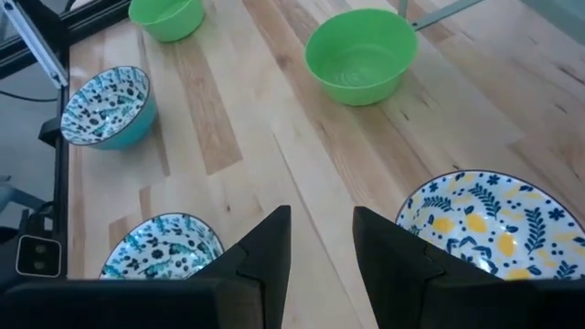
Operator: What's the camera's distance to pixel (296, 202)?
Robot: Around 30.2 cm.
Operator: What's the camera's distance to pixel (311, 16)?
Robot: Around 42.7 cm.
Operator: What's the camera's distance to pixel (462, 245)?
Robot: Around 24.2 cm.
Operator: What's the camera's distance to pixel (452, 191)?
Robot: Around 23.2 cm.
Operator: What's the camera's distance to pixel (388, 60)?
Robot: Around 35.2 cm.
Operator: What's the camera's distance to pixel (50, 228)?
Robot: Around 34.3 cm.
